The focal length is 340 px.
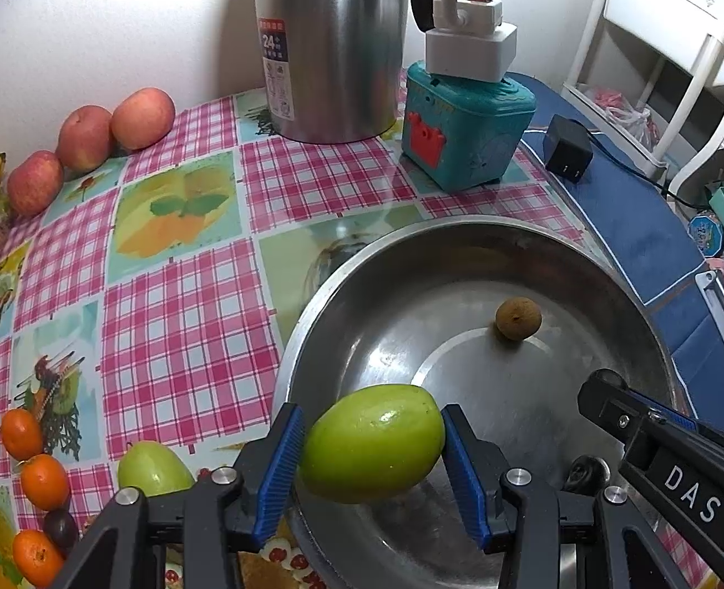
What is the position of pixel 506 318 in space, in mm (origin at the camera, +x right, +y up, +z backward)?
(79, -12, -175)

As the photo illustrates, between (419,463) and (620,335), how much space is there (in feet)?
0.558

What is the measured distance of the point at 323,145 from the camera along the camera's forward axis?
0.279 metres

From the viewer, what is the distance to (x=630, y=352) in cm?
16.5

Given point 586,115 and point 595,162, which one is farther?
point 586,115

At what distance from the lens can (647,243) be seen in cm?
23.9

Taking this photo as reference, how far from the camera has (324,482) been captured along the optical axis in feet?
0.308

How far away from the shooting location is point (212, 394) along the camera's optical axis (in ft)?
0.545

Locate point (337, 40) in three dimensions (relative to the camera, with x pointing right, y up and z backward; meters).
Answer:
(-0.019, 0.189, -0.202)

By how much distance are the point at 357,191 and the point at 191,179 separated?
0.142 metres

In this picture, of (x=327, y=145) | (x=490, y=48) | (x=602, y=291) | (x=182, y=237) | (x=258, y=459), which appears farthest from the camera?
(x=327, y=145)

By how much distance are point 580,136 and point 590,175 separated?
48 millimetres

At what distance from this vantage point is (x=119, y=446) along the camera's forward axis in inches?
5.75

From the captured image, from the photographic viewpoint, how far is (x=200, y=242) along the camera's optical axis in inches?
8.55

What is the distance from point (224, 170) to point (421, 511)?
27.9 centimetres

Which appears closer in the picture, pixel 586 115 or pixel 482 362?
pixel 482 362

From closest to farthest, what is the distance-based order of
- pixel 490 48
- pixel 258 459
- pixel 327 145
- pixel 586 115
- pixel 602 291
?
pixel 258 459
pixel 490 48
pixel 602 291
pixel 327 145
pixel 586 115

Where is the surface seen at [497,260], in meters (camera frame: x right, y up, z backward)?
(0.083, 0.022, -0.198)

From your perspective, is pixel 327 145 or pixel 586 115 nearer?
pixel 327 145

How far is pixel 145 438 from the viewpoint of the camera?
15.0cm

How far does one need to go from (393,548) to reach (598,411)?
0.113 meters

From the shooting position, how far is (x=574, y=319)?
19.0 centimetres

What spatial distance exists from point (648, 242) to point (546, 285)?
171 millimetres
